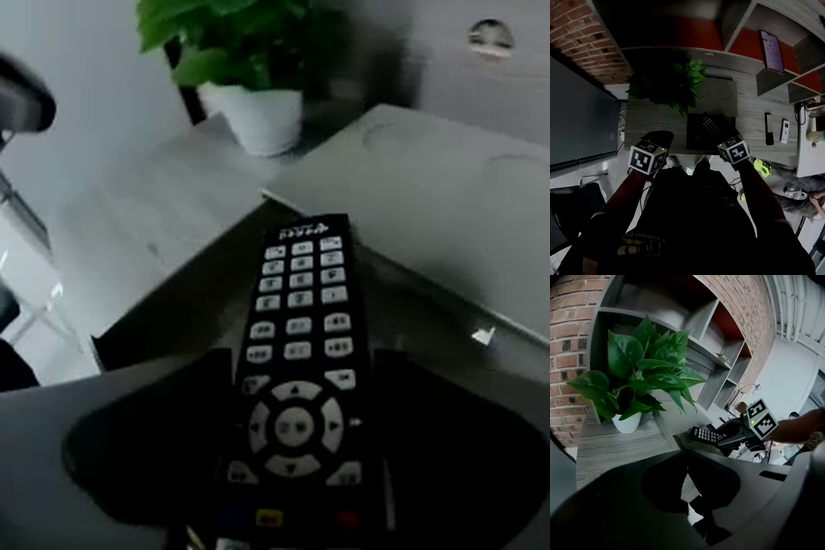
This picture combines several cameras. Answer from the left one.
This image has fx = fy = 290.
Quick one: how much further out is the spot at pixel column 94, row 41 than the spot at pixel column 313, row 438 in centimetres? 39.4 centimeters
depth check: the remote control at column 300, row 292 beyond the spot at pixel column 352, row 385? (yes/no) yes
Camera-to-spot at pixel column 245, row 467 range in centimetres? 8.7 centimeters
